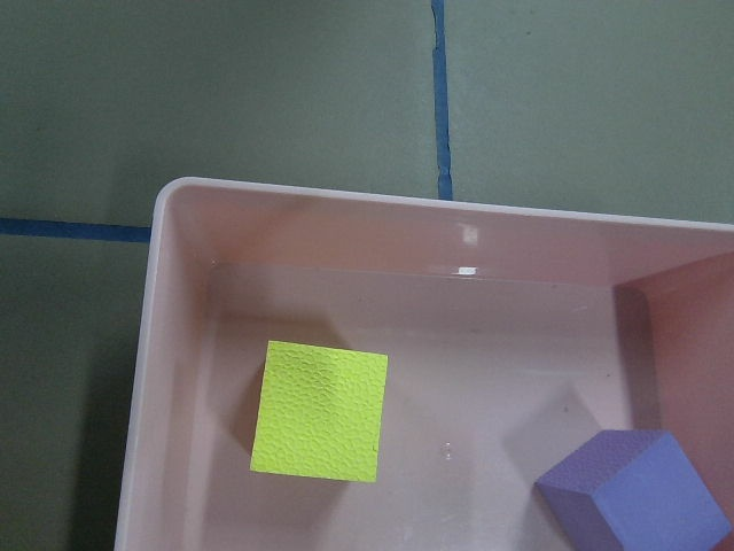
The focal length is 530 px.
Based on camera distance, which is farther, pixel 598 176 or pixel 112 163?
pixel 598 176

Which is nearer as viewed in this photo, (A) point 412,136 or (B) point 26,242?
(B) point 26,242

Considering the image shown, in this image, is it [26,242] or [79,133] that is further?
[79,133]

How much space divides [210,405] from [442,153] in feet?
0.758

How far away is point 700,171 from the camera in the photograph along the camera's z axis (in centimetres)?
42.0

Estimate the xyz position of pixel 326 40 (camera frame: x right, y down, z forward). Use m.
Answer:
(-0.030, -0.174, 0.390)

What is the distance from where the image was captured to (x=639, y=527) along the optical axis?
0.275 meters

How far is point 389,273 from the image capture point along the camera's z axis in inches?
13.82

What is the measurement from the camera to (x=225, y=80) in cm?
36.8

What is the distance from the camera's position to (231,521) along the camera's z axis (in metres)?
0.298

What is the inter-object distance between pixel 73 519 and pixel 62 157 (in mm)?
214

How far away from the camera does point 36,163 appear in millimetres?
331

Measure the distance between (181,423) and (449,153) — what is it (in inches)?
9.89

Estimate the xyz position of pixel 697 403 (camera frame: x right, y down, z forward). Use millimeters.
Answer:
(207, 78, 333)

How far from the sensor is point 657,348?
1.208 feet

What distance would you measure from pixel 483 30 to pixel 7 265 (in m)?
0.371

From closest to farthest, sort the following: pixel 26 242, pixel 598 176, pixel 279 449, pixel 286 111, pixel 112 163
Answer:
pixel 279 449
pixel 26 242
pixel 112 163
pixel 286 111
pixel 598 176

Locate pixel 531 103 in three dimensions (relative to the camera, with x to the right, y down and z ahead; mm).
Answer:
(125, -134, 408)

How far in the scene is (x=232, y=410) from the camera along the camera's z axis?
0.312 metres

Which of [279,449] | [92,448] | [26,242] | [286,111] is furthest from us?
[286,111]

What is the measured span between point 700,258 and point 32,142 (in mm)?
418

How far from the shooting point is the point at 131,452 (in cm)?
20.7

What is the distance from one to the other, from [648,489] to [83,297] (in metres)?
0.335
